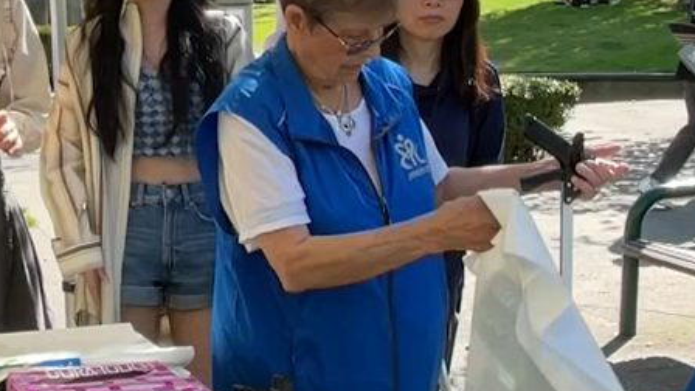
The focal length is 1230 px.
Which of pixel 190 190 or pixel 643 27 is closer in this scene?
pixel 190 190

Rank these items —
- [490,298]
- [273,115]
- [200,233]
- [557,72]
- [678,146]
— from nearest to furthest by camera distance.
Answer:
[490,298] → [273,115] → [200,233] → [678,146] → [557,72]

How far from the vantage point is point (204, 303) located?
2.91 meters

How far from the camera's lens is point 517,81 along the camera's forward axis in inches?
387

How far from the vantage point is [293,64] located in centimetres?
206

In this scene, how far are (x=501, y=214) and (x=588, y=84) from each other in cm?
1453

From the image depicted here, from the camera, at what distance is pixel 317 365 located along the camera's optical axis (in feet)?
6.83

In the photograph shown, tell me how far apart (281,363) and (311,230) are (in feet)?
0.84

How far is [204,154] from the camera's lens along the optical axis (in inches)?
82.1

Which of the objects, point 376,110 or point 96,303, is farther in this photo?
point 96,303

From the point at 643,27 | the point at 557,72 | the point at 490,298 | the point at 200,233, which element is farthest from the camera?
the point at 643,27

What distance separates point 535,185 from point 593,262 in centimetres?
494

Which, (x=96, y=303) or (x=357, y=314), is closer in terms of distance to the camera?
(x=357, y=314)

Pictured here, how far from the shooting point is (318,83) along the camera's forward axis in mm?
2084

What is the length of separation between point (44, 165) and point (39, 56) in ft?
0.95

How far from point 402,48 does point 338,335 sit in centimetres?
139

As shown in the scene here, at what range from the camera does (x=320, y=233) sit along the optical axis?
2014 mm

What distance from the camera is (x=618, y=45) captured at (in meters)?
20.8

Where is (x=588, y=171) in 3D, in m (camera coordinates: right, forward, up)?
(0.38, 2.03, 0.04)

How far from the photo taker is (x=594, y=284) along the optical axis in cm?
659

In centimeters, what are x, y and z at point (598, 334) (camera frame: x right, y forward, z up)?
(110, 564, -62)

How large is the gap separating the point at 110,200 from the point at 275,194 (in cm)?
103

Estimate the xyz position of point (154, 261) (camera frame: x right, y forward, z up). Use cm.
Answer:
(-46, 289, -16)
